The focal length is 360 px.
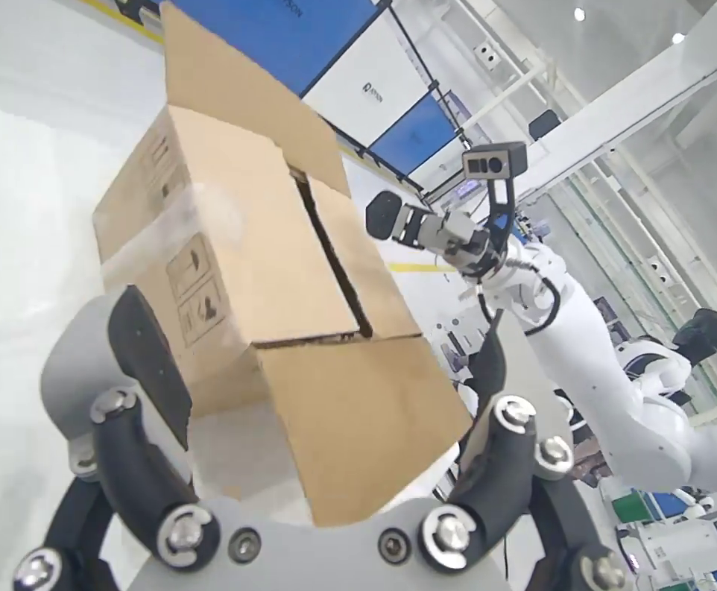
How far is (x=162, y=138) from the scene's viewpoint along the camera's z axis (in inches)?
11.00

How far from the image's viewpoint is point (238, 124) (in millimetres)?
348

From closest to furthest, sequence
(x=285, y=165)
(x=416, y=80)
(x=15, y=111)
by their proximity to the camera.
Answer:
1. (x=285, y=165)
2. (x=15, y=111)
3. (x=416, y=80)

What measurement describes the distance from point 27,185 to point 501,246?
511mm

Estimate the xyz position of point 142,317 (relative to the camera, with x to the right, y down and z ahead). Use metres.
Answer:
(-0.067, 0.007, 0.103)

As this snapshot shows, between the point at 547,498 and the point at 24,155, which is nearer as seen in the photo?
the point at 547,498

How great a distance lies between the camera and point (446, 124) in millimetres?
4851

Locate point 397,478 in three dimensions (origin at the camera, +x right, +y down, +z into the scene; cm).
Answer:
(2.9, 13.4, 26.4)

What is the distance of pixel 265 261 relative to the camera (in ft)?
0.882

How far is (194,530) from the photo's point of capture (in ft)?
0.169

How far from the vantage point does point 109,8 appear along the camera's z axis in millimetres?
1648

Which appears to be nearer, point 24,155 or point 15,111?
point 24,155

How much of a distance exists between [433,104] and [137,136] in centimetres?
383.7

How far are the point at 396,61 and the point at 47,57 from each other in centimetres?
297.6

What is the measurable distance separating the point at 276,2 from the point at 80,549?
3001mm

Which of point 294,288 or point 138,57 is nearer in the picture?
point 294,288

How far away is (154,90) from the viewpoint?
1626 mm

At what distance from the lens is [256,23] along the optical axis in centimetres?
230.1

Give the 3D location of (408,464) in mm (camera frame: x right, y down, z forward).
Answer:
(39, 132, 282)

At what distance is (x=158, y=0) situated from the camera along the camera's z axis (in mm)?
1843

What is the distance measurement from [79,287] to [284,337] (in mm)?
222

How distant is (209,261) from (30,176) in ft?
0.839

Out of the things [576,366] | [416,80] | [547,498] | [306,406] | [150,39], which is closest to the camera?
[547,498]
